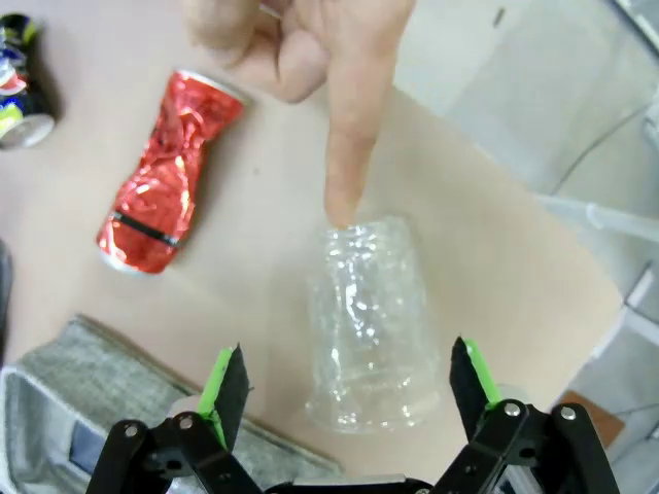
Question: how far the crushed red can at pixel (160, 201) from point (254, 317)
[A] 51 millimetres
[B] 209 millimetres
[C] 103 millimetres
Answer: C

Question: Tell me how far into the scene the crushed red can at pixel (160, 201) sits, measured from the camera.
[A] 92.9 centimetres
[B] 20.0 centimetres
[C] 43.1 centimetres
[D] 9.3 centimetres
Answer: B

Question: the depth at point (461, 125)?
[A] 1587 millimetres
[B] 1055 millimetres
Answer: B

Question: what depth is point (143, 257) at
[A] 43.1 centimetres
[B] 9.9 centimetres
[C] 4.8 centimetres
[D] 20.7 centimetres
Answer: D

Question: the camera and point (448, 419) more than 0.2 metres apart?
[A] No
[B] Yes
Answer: B

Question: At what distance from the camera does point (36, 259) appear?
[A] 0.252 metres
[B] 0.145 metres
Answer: A

